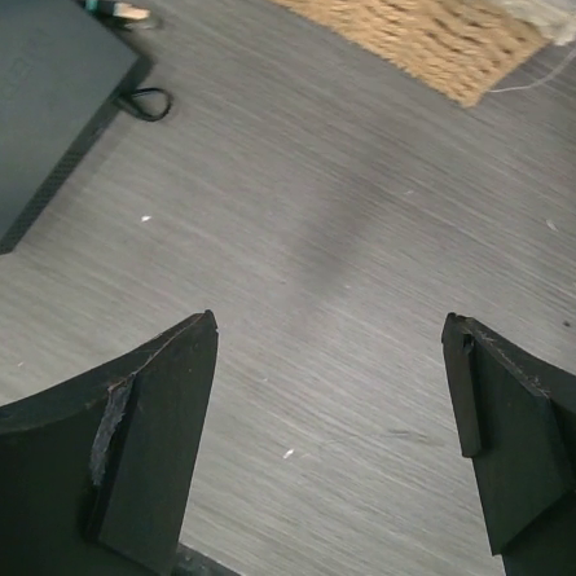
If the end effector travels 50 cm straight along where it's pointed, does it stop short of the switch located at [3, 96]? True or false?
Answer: false
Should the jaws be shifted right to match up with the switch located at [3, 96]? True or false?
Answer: false
